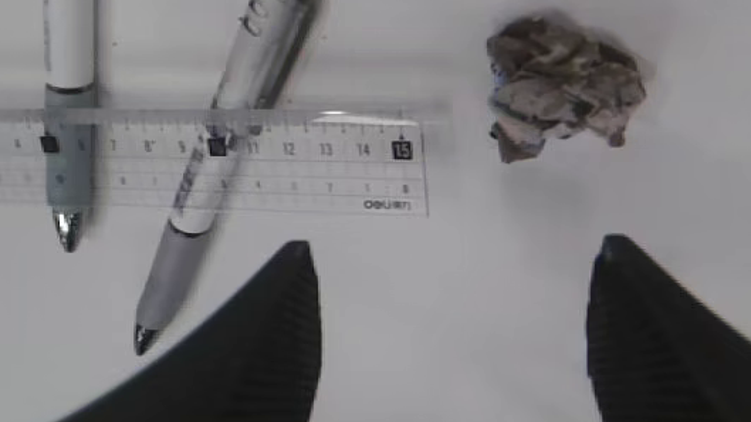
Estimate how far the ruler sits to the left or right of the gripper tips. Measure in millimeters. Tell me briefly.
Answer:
35 mm to the left or so.
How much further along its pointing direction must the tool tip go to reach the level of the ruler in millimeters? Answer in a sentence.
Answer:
I'd say 61 mm.
